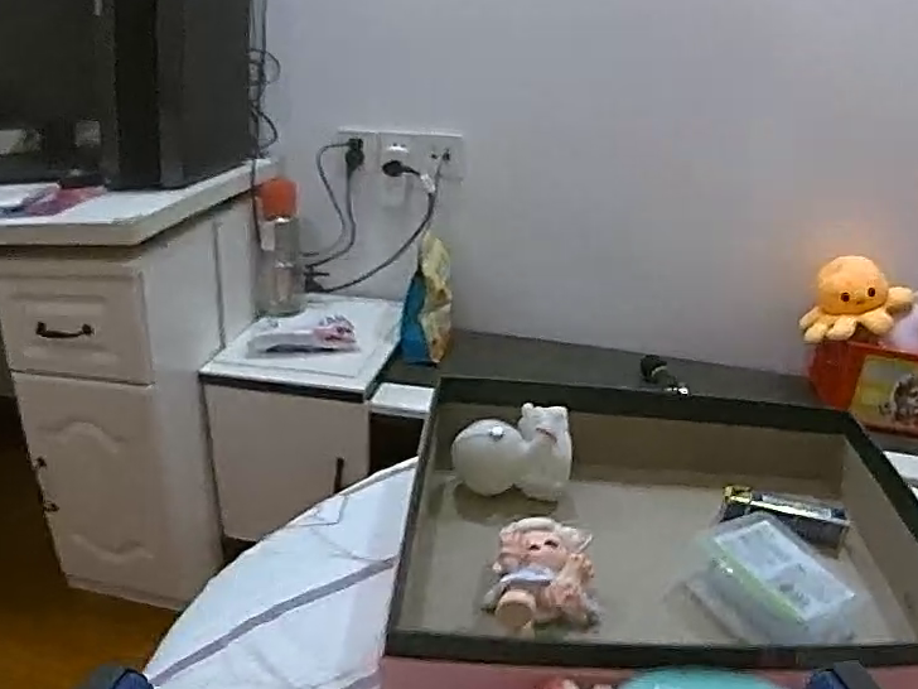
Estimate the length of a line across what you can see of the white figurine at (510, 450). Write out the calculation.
Physical size ≈ 6.8 cm
Endpoints: (452, 445), (571, 456)
Size in the image = √((571 − 452)² + (456 − 445)²) = 120 px
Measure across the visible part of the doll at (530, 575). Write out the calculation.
Physical size ≈ 4.6 cm
Endpoints: (494, 578), (593, 572)
Size in the image = √((593 − 494)² + (578 − 572)²) = 99 px
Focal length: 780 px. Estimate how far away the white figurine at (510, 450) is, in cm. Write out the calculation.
Depth = focal length × physical size / size in the image = 780 × 6.8 / 120 = 44.2 cm
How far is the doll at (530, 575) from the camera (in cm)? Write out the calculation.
Depth = focal length × physical size / size in the image = 780 × 4.6 / 99 = 36.2 cm
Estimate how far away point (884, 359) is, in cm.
121.3
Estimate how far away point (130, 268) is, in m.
1.01
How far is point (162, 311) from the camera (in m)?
1.10
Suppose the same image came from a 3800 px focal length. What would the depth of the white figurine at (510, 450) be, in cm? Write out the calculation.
Depth = focal length × physical size / size in the image = 3800 × 6.8 / 120 = 215.3 cm
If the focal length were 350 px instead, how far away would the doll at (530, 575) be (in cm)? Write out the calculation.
Depth = focal length × physical size / size in the image = 350 × 4.6 / 99 = 16.3 cm
